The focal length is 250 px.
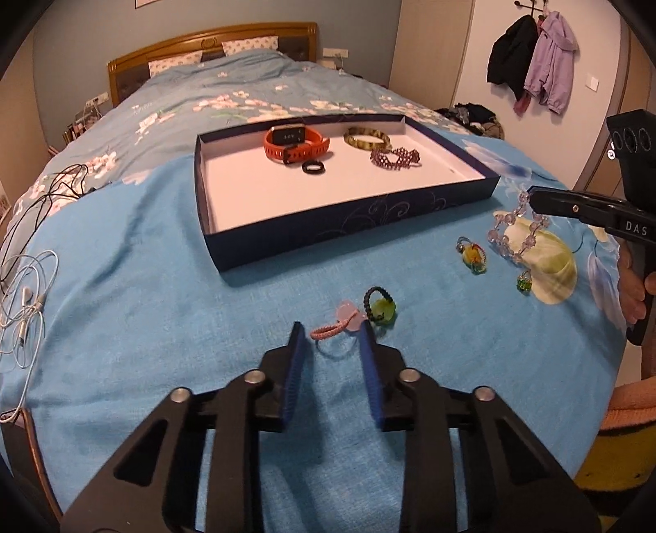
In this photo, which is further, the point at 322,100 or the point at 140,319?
the point at 322,100

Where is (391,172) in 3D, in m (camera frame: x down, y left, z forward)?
(-0.099, -0.066, 0.254)

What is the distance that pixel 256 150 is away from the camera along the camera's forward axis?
0.867ft

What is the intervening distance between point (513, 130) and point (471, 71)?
583 millimetres

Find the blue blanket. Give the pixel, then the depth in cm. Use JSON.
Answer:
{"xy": [144, 287], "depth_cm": 13.7}

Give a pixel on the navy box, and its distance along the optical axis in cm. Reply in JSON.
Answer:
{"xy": [353, 222], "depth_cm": 17.7}

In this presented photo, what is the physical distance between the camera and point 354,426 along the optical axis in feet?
0.33

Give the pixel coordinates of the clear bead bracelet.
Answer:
(517,234)

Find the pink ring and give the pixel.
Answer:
(328, 330)

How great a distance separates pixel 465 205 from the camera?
0.23 m

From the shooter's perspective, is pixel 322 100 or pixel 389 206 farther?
pixel 322 100

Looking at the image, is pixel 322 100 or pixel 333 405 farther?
pixel 322 100

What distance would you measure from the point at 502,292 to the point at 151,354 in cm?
24.2

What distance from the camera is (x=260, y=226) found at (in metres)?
0.14

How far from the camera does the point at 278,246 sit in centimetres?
16.2

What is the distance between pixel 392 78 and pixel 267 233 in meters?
2.78

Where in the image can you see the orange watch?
(295, 144)

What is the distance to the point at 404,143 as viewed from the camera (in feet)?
1.04

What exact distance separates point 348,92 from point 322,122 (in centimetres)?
83.6

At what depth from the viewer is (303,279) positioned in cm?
15.6

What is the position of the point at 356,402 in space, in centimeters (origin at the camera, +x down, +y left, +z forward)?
(6.7, -1.2, 10.9)

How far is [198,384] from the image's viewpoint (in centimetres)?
10.5
